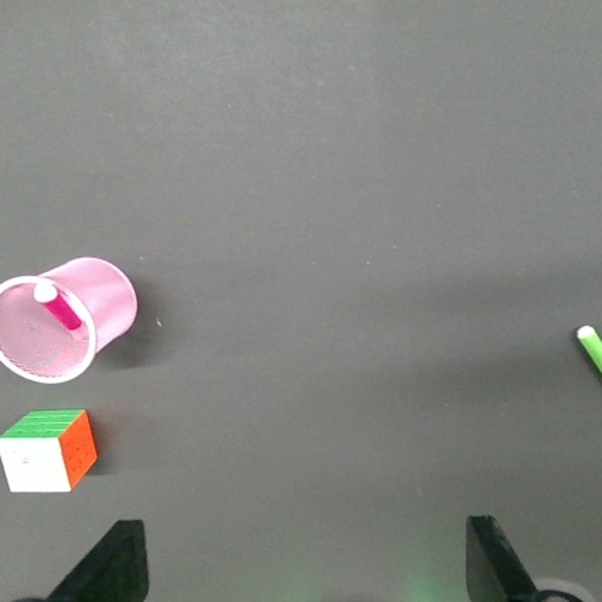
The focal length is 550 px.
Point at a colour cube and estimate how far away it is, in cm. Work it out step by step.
Pixel: (48, 448)
Opposite edges: (46, 411), (46, 492)
Size in pixels = 492 - 411 = 81 px
Actual size ~ 8.1 cm
Distance from the camera = focal length * actual size / size in pixels = 550 * 8.1 / 81 = 55.0 cm
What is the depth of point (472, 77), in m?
0.443
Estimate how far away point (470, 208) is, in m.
0.479
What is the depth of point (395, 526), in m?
0.600
